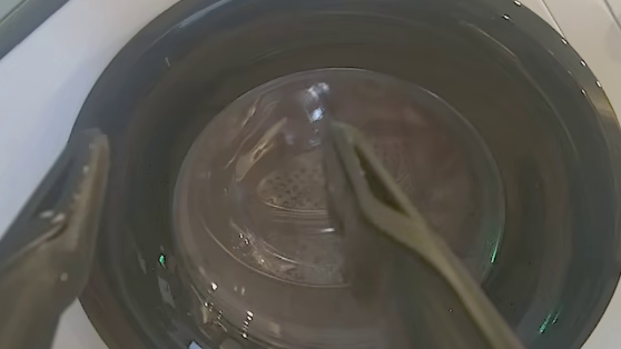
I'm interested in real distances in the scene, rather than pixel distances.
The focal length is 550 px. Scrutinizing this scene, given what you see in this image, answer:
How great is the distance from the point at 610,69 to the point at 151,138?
0.38 meters

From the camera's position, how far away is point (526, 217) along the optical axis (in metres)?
0.53

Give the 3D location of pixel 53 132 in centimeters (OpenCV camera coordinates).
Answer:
(-23.5, -3.6, 47.9)

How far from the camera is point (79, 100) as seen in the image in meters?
0.46

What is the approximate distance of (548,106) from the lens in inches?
18.40

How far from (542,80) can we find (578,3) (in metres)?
0.06

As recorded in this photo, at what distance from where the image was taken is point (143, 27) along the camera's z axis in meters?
0.43

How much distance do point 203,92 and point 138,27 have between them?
77 millimetres

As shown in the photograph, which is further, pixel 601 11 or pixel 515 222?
pixel 515 222

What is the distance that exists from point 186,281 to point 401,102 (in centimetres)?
26.2

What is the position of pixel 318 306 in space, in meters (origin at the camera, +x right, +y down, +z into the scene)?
(0.006, 0.130, 0.589)

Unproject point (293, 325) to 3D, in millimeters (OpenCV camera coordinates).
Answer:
(-20, 147, 583)

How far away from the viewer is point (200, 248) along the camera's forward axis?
54.1 centimetres

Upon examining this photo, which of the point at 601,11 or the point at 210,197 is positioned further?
the point at 210,197

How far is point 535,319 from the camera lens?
21.94 inches

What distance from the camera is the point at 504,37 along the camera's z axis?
431mm

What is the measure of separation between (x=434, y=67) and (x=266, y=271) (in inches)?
10.37

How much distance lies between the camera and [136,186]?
483 millimetres

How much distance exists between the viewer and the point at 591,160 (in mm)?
487

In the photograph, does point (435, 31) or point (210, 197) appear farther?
point (210, 197)

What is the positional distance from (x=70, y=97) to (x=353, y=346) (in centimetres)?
36.3
